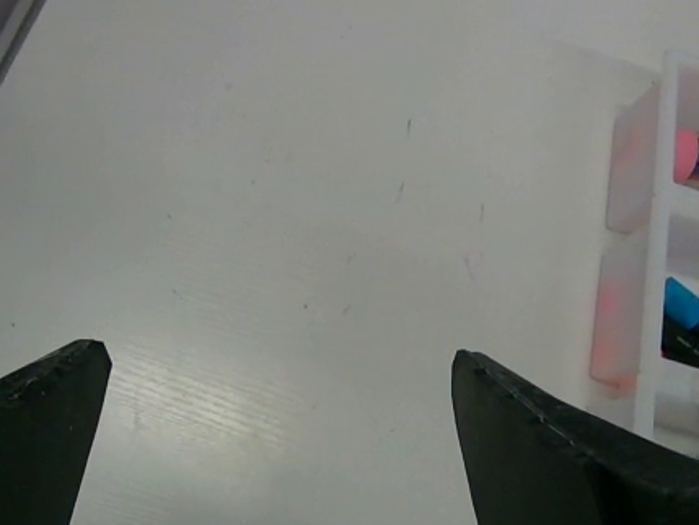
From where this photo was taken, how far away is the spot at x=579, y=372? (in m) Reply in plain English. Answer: Roughly 0.468 m.
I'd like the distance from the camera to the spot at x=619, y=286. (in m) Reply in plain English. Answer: Its depth is about 0.455 m.
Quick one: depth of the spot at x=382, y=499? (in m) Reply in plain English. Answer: 0.411 m from the camera.
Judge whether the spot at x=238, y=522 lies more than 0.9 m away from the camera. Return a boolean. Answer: False
